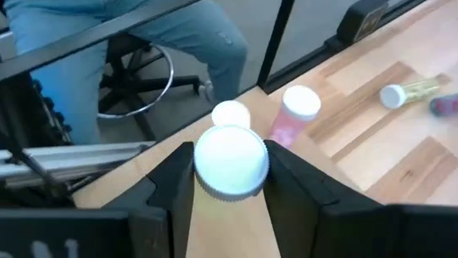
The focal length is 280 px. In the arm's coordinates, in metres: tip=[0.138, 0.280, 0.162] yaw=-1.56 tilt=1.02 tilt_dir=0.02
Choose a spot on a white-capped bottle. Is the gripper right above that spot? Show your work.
White-capped bottle: at (231, 161)
Spot straight below the gripper: (225, 154)
Offset right in the picture ≈ 0.001 m
Offset up in the picture ≈ -0.009 m
Picture right, in the arm's axes = (cos(yaw), sin(yaw)) = (cos(-1.56), sin(-1.56)) = (0.011, -1.000)
Picture up, in the arm's axes = (-sin(yaw), cos(yaw)) = (1.000, 0.011)
Move = offset right * picture right + offset up * picture up = 0.001 * (0.011, -1.000) + (-0.009) * (1.000, 0.011) = (-0.009, -0.001) m
Target = tip + move = (0.138, 0.280) + (-0.009, -0.001) = (0.129, 0.279) m
Distance to move = sqrt((-0.009)^2 + (-0.001)^2) = 0.009 m
Lined up (within 0.02 m)? 0.009 < 0.02, so yes
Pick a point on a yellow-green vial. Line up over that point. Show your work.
Yellow-green vial: at (408, 91)
Spot straight below the gripper: (225, 154)
Offset right in the picture ≈ 0.239 m
Offset up in the picture ≈ 0.165 m
Picture right, in the arm's axes = (cos(yaw), sin(yaw)) = (cos(-1.56), sin(-1.56)) = (0.011, -1.000)
Picture up, in the arm's axes = (-sin(yaw), cos(yaw)) = (1.000, 0.011)
Move = offset right * picture right + offset up * picture up = 0.239 * (0.011, -1.000) + 0.165 * (1.000, 0.011) = (0.168, -0.237) m
Target = tip + move = (0.138, 0.280) + (0.168, -0.237) = (0.306, 0.043) m
Distance to move = sqrt(0.168^2 + (-0.237)^2) = 0.291 m
Lined up before the move (within 0.02 m)? 0.291 >= 0.02, so no
